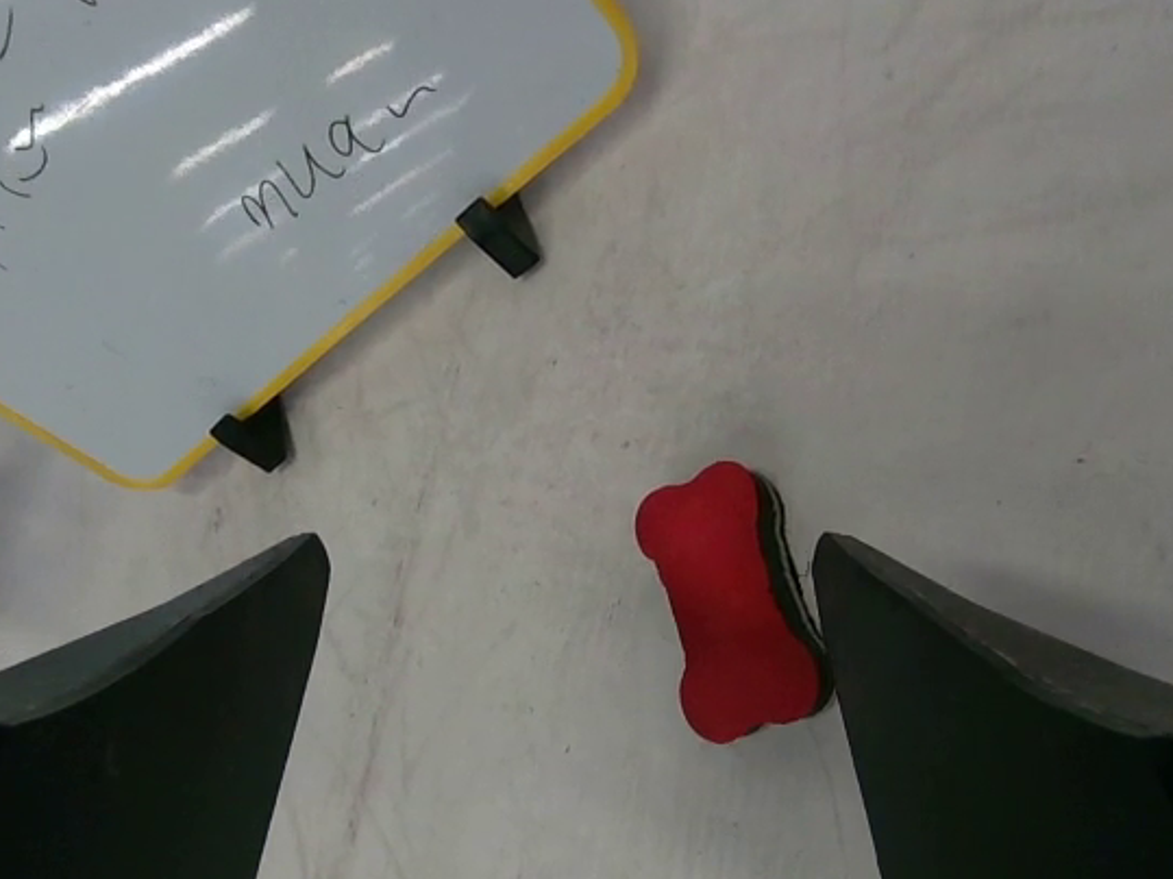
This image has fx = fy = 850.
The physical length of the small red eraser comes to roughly 0.067m.
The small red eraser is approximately 0.034m in width.
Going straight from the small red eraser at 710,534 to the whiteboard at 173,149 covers 0.222m.
